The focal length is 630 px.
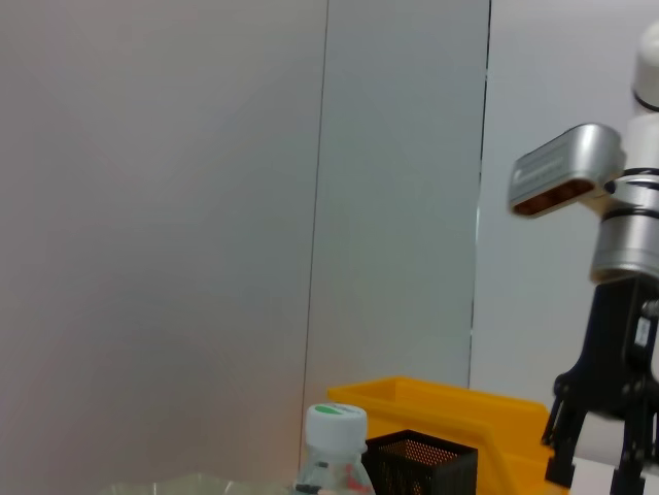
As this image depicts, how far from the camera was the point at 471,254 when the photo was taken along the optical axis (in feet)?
3.38

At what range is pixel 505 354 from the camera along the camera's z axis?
100.1cm

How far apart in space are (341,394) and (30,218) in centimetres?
34.7

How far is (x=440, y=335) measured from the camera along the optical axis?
958 millimetres

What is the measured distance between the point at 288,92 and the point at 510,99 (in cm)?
48.5

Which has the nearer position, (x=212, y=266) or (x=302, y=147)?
(x=212, y=266)

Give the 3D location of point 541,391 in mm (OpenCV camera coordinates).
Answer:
(332, 215, 963)

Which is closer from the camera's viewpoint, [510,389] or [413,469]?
[413,469]

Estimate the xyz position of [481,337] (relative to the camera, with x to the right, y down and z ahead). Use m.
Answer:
(0.258, 0.143, 1.025)

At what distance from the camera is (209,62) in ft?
1.97

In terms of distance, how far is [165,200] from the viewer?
56.5 centimetres

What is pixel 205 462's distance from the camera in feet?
2.01

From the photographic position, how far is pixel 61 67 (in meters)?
0.49

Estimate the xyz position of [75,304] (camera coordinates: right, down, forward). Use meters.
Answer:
(-0.197, 0.044, 0.505)

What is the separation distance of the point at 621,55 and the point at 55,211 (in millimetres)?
816

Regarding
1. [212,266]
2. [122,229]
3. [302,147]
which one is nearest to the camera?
[122,229]

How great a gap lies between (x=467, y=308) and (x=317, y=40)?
0.52 m

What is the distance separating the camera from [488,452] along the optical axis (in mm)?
552

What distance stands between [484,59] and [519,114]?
114 mm

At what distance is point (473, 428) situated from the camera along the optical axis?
55.9 centimetres

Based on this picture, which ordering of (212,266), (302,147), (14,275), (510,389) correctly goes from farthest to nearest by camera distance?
1. (510,389)
2. (302,147)
3. (212,266)
4. (14,275)

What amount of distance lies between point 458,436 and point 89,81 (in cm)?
43.9

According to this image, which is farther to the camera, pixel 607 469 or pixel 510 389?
pixel 510 389
